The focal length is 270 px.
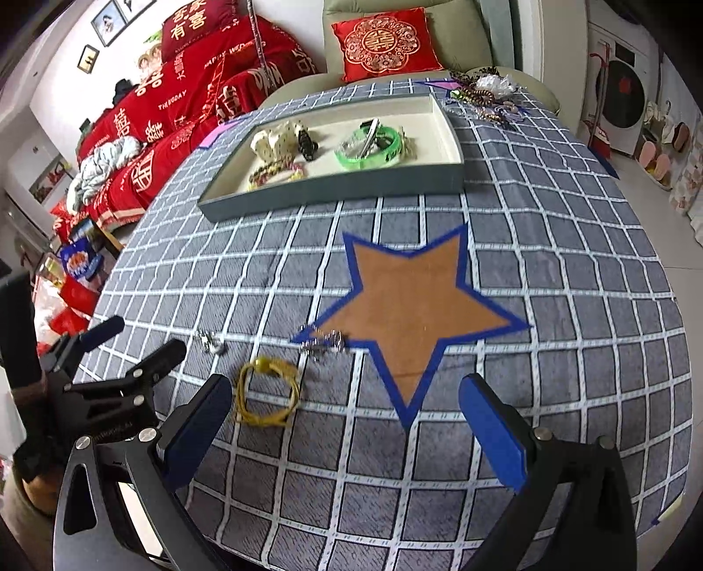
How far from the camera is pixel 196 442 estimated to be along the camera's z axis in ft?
0.24

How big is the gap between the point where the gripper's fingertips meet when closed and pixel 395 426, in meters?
0.05

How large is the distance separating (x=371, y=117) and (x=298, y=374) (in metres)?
0.38

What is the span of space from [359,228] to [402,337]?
107 millimetres

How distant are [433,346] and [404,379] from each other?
0.094 feet

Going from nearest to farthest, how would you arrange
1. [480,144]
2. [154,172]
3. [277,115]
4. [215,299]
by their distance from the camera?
[215,299] < [480,144] < [277,115] < [154,172]

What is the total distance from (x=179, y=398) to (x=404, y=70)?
3.836 ft

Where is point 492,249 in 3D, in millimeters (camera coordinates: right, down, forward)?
(116, -40, 187)

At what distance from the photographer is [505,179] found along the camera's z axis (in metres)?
0.22

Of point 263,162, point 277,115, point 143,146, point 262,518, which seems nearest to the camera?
point 262,518

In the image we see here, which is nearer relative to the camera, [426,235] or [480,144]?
[426,235]

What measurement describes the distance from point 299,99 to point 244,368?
608mm

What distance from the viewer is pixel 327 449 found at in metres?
0.15

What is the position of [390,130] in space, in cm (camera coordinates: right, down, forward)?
(5.4, -19.8, 26.7)

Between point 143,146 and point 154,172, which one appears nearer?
point 154,172

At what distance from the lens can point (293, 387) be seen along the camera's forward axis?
0.17 m

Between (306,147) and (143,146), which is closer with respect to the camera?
(306,147)

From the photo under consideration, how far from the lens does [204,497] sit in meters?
0.14

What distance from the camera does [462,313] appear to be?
170 millimetres

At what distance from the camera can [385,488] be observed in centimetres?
13.0

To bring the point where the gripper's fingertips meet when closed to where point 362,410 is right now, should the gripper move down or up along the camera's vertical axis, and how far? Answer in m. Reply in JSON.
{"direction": "down", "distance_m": 0.031}

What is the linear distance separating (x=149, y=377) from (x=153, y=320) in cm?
15.1

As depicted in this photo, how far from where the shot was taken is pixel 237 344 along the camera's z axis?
0.20m

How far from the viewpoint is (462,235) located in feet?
0.66

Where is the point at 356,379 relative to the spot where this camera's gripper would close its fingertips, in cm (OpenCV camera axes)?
(0.7, 1.4, 3.8)

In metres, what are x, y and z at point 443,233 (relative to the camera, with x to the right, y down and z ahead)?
(0.081, -0.055, 0.206)

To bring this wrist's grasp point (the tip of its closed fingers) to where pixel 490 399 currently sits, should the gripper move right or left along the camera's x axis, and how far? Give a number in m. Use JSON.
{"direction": "right", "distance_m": 0.052}
